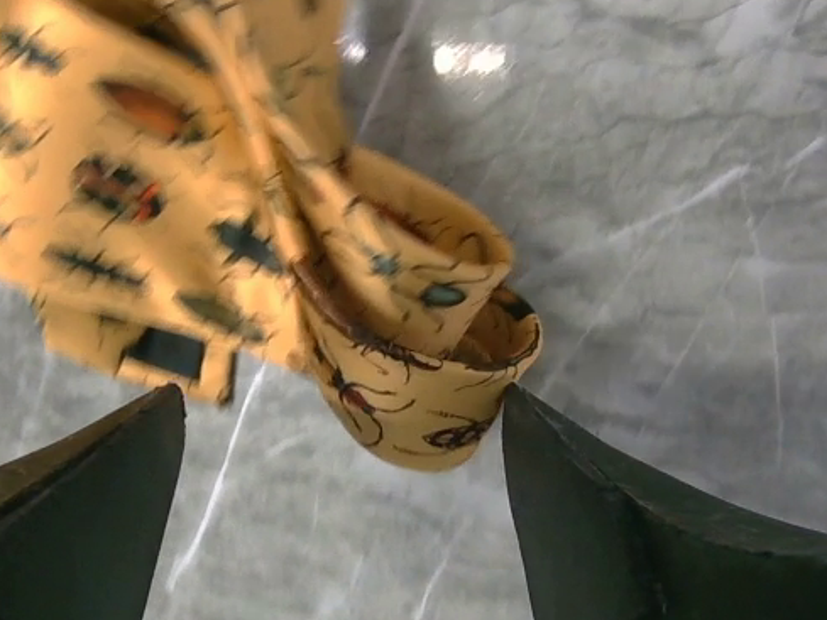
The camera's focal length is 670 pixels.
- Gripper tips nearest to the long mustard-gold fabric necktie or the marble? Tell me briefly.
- The nearer one: the long mustard-gold fabric necktie.
